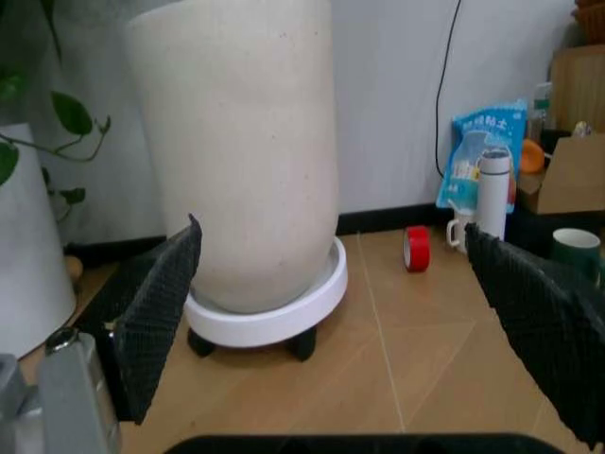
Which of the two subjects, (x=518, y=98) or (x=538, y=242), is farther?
(x=518, y=98)

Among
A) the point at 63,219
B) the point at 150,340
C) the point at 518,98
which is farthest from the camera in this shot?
the point at 63,219

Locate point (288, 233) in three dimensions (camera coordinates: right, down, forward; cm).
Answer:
(-2.3, 0.5, 54.5)

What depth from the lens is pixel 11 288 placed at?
28.44 inches

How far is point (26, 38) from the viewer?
0.984 m

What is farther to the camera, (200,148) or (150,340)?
(200,148)

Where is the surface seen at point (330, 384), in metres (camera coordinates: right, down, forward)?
(0.055, 0.220, 0.577)

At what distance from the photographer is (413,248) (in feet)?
2.664

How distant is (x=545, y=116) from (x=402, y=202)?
0.436m

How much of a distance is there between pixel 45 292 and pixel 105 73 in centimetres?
55.7

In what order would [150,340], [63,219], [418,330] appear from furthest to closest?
1. [63,219]
2. [418,330]
3. [150,340]

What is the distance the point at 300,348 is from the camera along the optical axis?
2.047ft

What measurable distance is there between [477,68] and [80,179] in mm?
1384

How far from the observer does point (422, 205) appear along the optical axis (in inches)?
41.43

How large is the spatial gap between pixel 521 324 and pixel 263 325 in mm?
512

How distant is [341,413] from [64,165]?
1.164m

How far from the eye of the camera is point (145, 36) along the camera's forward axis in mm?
475

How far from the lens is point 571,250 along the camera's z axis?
2.177 ft

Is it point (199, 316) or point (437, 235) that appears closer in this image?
point (199, 316)

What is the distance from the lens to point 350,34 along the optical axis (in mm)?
932

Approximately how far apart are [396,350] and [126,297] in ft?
2.032

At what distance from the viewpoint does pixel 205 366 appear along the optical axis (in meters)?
0.657

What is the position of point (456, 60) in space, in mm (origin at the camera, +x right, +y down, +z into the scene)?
(477, -391, 936)
